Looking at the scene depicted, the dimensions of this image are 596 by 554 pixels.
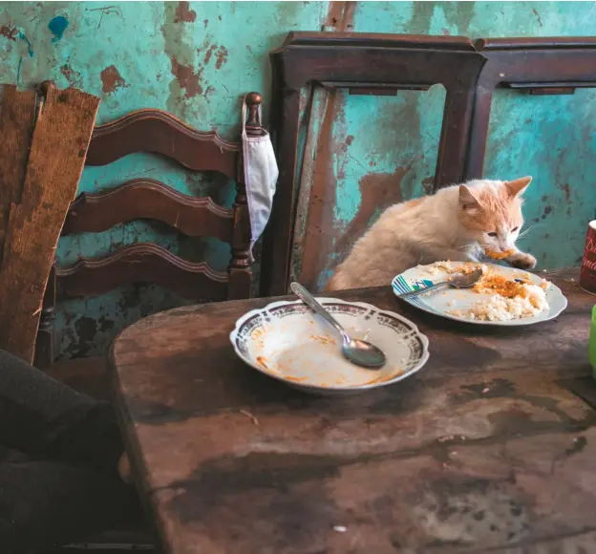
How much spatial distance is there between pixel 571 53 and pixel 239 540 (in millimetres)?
1904

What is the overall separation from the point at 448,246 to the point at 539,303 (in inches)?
19.6

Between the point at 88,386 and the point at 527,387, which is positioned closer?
the point at 527,387

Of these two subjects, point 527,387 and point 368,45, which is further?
point 368,45

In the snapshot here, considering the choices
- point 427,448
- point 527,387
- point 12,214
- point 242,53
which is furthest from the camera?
point 242,53

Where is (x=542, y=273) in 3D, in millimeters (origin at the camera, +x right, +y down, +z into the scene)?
(528, -7, 1423)

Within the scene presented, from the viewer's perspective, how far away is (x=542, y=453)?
801 mm

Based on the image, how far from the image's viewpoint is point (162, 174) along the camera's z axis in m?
1.84

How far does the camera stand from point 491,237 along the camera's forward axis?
5.24 ft

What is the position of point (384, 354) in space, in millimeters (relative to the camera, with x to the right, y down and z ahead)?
(132, 119, 1002)

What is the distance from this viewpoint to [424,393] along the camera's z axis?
0.92 m

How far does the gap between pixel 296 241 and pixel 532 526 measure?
57.8 inches

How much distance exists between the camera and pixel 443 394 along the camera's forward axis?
921 mm

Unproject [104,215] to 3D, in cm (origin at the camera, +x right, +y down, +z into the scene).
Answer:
(-50, -16, 170)

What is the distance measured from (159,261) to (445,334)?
93 centimetres

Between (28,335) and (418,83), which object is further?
(418,83)

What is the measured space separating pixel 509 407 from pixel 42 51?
139 cm

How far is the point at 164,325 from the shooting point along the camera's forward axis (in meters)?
1.08

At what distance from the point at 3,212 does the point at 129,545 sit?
824mm

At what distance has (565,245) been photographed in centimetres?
238

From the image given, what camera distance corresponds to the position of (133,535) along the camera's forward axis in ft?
3.99

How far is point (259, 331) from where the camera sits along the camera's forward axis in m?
1.02

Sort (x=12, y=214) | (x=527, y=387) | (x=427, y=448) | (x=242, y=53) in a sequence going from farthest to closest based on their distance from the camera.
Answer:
(x=242, y=53) → (x=12, y=214) → (x=527, y=387) → (x=427, y=448)
